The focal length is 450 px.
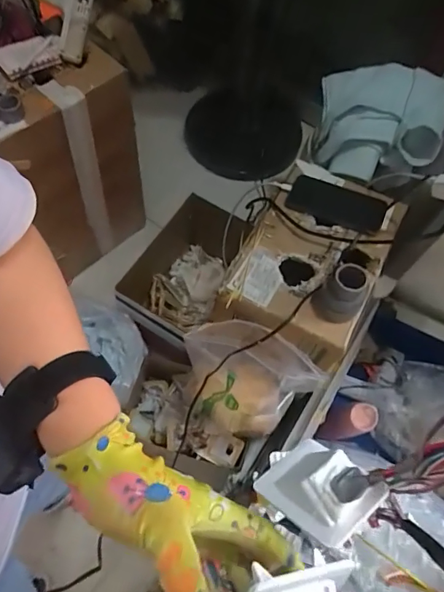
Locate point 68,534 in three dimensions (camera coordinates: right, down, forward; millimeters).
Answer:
(-359, 554, 1053)

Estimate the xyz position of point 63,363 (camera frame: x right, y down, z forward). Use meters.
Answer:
(-0.109, 0.046, 0.304)

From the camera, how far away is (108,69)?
90.4 cm

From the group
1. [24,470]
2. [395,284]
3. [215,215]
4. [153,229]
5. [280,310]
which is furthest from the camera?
[153,229]

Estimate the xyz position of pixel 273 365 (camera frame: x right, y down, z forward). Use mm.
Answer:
(75, 102, 686)

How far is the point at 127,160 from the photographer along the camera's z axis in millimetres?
1174

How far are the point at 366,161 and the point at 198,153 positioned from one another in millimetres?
795

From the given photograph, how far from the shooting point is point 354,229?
2.561 ft

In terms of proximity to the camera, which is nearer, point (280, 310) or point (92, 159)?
point (280, 310)

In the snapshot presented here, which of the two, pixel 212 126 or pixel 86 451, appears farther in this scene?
pixel 212 126

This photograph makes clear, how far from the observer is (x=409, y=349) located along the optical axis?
3.771 feet

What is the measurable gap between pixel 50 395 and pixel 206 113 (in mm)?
1451

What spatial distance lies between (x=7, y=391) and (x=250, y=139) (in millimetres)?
1399

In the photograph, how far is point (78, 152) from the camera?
3.379 ft

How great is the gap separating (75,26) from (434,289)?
0.938 m

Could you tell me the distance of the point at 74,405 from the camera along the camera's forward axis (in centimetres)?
29.1

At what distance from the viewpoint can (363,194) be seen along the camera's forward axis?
2.720 ft

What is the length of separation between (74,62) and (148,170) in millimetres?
764

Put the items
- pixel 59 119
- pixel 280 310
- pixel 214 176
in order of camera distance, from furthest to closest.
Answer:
pixel 214 176, pixel 59 119, pixel 280 310

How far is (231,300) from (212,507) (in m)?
0.462

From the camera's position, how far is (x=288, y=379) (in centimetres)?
68.1

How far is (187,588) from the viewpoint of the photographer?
243 mm

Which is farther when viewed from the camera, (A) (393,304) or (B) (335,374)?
(A) (393,304)
